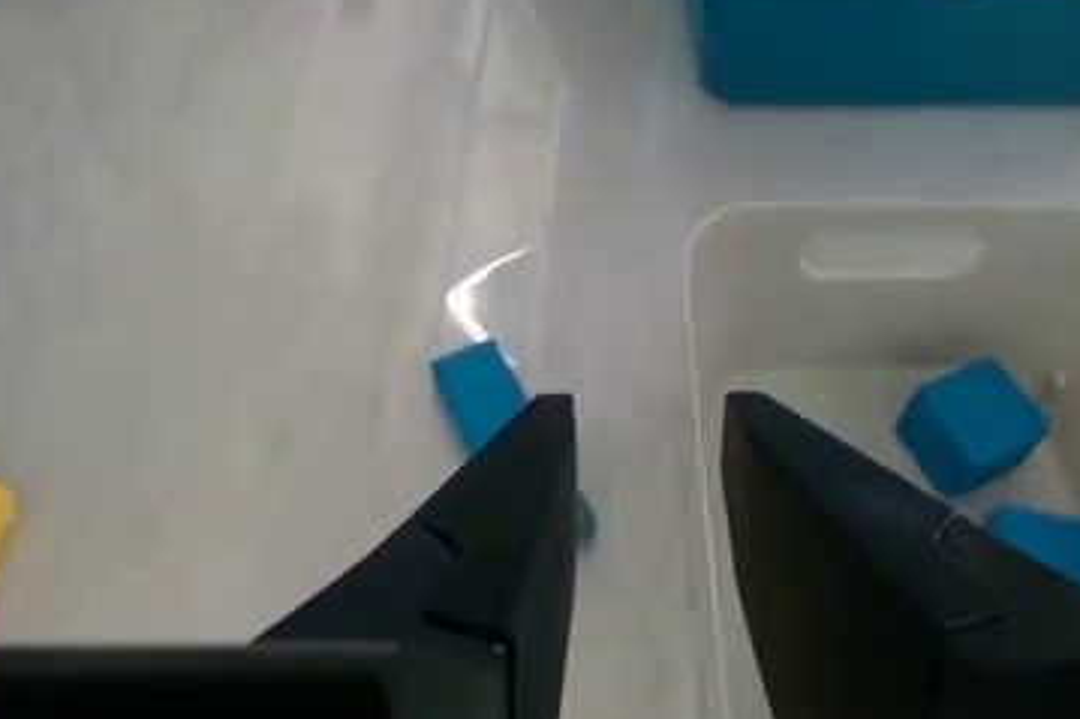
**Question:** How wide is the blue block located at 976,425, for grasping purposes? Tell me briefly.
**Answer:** Edge to edge, the blue block located at 976,425 spans 37 millimeters.

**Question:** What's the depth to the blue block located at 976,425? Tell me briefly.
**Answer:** The depth of the blue block located at 976,425 is 293 millimeters.

